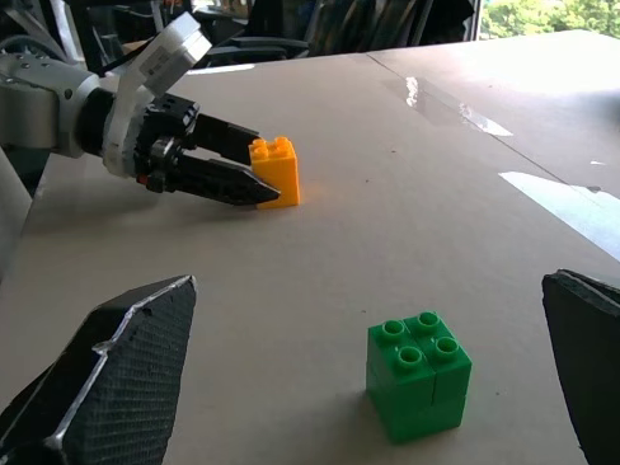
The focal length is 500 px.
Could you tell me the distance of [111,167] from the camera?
1.133 ft

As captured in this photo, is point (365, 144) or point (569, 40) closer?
point (365, 144)

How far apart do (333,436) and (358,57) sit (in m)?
0.611

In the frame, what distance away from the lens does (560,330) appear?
0.299ft

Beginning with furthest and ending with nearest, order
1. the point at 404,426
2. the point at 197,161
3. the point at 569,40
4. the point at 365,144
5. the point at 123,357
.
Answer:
the point at 569,40 → the point at 365,144 → the point at 197,161 → the point at 404,426 → the point at 123,357

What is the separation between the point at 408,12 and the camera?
90.4cm

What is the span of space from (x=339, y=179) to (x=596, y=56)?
49.2cm

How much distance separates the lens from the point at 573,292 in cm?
8.6

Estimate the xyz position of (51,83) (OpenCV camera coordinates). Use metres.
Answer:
(-0.175, -0.101, 0.344)

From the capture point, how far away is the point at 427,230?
328 mm

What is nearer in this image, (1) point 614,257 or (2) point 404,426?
(2) point 404,426

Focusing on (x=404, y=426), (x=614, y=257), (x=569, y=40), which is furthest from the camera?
(x=569, y=40)

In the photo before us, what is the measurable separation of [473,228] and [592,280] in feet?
0.808

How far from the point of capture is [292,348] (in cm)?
24.6

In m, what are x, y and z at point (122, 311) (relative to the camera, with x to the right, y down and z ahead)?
(-0.029, 0.012, 0.078)

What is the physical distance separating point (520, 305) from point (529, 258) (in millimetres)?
46

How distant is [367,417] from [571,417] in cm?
13.4

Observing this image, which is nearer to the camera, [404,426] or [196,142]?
[404,426]

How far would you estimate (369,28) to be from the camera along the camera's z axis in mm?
983

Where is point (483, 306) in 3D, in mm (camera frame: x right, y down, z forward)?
(91, 39, 262)

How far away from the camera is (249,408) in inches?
8.59

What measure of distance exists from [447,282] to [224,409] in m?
0.139

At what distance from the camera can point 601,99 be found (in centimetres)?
51.7
